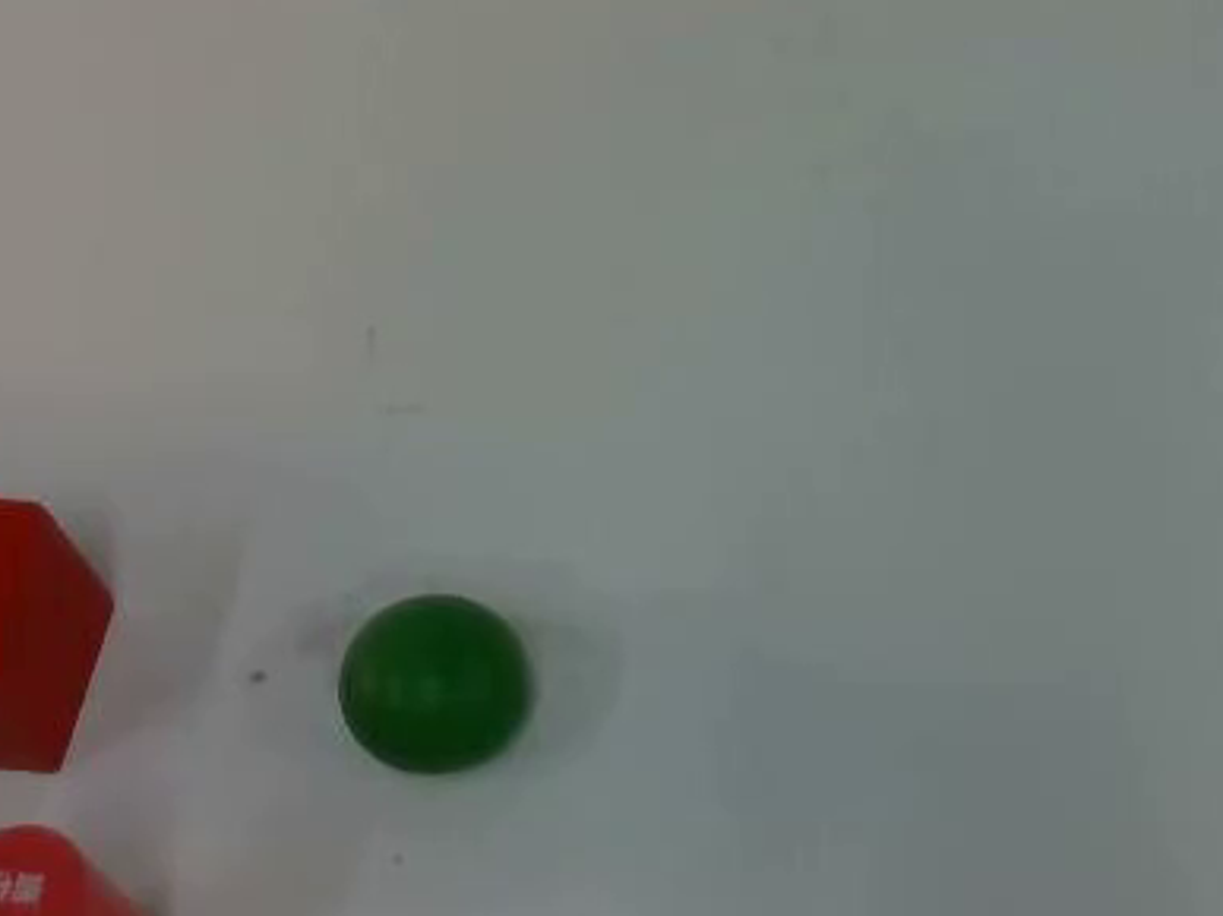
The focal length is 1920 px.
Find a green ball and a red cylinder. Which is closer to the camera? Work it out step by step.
Green ball: at (437, 674), depth ≈ 44.7 cm
Red cylinder: at (30, 904), depth ≈ 39.5 cm
Depths: 39.5 < 44.7
Answer: red cylinder
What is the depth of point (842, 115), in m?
0.581
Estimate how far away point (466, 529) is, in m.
0.509
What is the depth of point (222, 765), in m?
0.475
